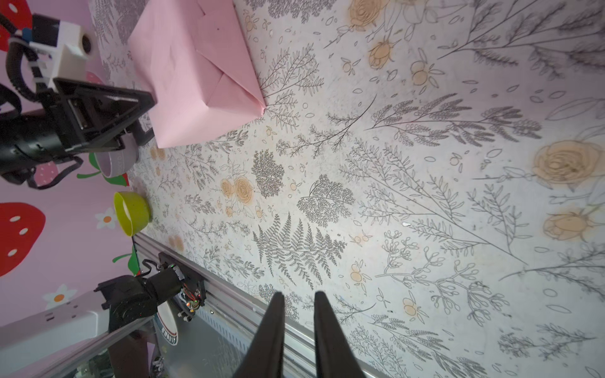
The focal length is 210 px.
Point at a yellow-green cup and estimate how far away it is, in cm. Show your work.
Position in the image: (130, 213)
Endpoints: (125, 191), (140, 230)
Span in pixels = √((140 - 125)² + (230 - 191)²) = 42 px
Real span ≈ 10.0 cm
Depth = focal length × real span / span in pixels = 210 × 10.0 / 42 = 50.0 cm
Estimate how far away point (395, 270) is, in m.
0.214
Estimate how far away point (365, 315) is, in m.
0.245
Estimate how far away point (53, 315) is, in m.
0.342
